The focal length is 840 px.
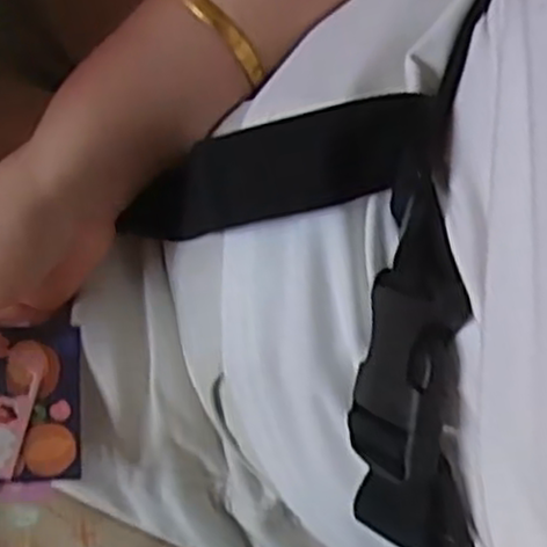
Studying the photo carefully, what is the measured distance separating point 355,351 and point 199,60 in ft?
0.414

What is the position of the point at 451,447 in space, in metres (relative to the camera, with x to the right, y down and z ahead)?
(0.050, 0.050, 0.253)

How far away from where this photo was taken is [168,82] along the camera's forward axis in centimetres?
31.7

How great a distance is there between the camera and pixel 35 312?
0.359 meters

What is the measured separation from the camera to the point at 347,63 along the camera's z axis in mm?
304

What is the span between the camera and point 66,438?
0.345 meters

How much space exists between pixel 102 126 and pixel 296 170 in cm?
8.6

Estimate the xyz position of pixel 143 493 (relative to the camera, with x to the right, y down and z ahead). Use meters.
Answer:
(-0.058, 0.096, 0.368)

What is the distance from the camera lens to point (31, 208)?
1.012 ft

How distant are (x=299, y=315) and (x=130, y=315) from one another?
0.359 ft

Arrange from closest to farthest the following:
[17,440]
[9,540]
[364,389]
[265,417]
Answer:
[364,389] → [265,417] → [17,440] → [9,540]

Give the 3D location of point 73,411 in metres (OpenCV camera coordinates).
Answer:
(-0.085, 0.059, 0.350)

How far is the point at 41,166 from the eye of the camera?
31.1cm

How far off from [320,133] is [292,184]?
1.8 cm

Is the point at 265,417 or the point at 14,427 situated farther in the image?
the point at 14,427

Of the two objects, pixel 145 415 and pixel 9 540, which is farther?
pixel 9 540

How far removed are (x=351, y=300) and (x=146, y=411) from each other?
0.129 meters

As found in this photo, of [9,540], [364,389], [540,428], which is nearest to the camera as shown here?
[540,428]

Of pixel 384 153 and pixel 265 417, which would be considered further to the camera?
pixel 265 417

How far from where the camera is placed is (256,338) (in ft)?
0.972

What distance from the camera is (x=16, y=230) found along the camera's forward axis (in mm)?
307

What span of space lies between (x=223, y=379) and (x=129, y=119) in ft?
0.343

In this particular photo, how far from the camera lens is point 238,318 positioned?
300 millimetres
